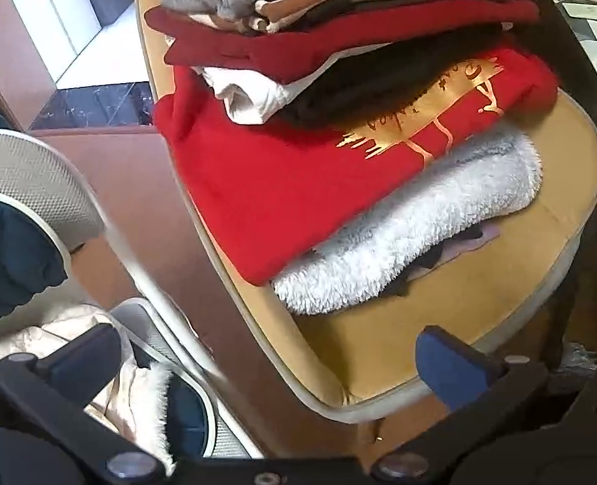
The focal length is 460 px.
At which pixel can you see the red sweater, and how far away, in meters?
(305, 182), 0.435 meters

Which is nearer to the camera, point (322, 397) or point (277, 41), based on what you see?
point (277, 41)

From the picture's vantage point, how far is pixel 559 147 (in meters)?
0.57

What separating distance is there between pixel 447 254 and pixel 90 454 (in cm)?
59.0

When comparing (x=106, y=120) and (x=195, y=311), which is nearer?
(x=195, y=311)

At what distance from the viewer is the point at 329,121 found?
398mm

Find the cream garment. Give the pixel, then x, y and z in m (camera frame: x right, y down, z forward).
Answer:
(28, 340), at (-0.351, 0.133, 0.526)

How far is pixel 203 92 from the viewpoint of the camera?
1.652ft

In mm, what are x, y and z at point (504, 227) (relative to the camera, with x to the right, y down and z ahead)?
(300, -19, 629)

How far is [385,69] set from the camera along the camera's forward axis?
40.3cm

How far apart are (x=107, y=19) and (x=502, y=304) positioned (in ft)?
7.37

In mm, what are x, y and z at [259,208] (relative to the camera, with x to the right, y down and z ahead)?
(-37, -32, 437)

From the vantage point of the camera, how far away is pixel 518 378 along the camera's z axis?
0.281ft

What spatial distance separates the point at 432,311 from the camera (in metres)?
0.58

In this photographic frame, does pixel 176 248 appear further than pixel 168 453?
Yes

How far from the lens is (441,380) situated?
0.386 ft

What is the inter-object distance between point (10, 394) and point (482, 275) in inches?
23.90

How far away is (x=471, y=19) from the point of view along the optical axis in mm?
410

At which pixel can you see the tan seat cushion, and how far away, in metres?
[398,350], 0.557 metres

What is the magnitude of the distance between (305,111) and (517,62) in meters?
0.29
